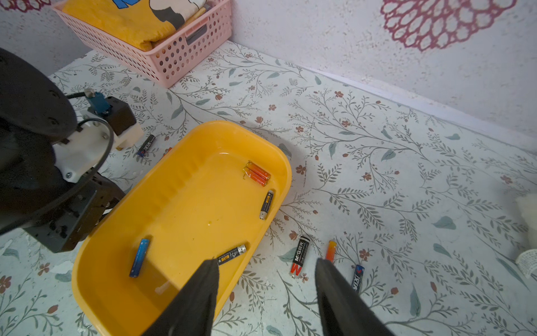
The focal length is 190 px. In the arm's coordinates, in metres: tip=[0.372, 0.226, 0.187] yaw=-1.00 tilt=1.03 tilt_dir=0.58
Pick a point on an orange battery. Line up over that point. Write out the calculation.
Orange battery: pixel (250, 165)
Going straight down, the gripper lands at: (270, 285)
Error right in the picture ≈ -0.031 m
Error up in the picture ≈ 0.158 m
Picture right, in the arm's axes = (cos(yaw), sin(yaw)) = (cos(-1.00), sin(-1.00)) = (0.540, -0.841)
Picture up, in the arm's axes = (-sin(yaw), cos(yaw)) = (0.841, 0.540)
Move = error right · picture right + error up · picture up = -0.031 · (0.540, -0.841) + 0.158 · (0.841, 0.540) = (0.116, 0.111) m
Target = tip + move = (0.372, 0.226) + (0.116, 0.111) = (0.488, 0.337) m
Distance to move = √(0.116² + 0.111²) = 0.161 m
Already lined up (within 0.02 m)? 0.161 ≥ 0.02, so no
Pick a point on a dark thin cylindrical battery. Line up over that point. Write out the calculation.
Dark thin cylindrical battery: pixel (239, 250)
Going straight down, the gripper lands at: (270, 285)
Error right in the picture ≈ -0.041 m
Error up in the picture ≈ 0.037 m
Picture right, in the arm's axes = (cos(yaw), sin(yaw)) = (cos(-1.00), sin(-1.00)) = (0.540, -0.841)
Picture up, in the arm's axes = (-sin(yaw), cos(yaw)) = (0.841, 0.540)
Move = error right · picture right + error up · picture up = -0.041 · (0.540, -0.841) + 0.037 · (0.841, 0.540) = (0.009, 0.054) m
Target = tip + move = (0.372, 0.226) + (0.009, 0.054) = (0.381, 0.280) m
Distance to move = √(0.009² + 0.054²) = 0.055 m
Already lined up (within 0.02 m)? 0.055 ≥ 0.02, so no
